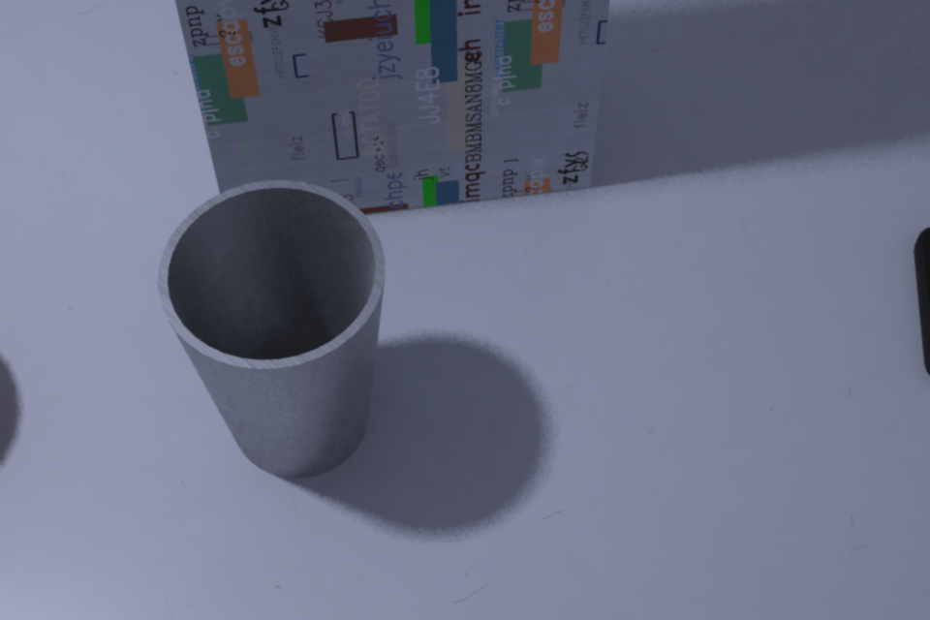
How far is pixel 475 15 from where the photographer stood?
1.666 ft

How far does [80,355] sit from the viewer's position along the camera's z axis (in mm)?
559

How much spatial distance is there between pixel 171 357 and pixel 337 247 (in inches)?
3.85

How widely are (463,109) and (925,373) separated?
0.192 meters

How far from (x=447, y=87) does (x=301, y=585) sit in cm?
17.9

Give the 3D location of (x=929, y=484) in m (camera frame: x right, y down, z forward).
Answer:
(0.161, 0.061, 0.529)

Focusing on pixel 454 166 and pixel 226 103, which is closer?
pixel 226 103

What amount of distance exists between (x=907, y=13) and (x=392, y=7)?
0.853 ft

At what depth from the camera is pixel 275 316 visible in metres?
0.531

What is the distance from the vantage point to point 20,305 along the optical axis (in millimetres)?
570

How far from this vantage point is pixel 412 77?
0.529 m

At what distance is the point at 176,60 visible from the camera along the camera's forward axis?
0.635 metres

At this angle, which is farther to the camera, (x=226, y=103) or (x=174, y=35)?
(x=174, y=35)

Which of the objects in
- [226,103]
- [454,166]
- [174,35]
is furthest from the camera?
[174,35]

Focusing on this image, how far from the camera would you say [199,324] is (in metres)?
0.496

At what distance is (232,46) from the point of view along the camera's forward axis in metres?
0.503

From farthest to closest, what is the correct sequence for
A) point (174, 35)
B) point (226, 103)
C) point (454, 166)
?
point (174, 35) > point (454, 166) > point (226, 103)

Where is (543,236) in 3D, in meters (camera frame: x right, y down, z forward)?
(0.030, -0.028, 0.586)

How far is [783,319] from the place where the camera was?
0.566m

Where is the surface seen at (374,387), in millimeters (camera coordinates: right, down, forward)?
(-33, 28, 551)

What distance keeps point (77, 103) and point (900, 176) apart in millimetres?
332

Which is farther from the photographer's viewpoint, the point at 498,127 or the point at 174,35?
the point at 174,35

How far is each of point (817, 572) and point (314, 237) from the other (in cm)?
20.1
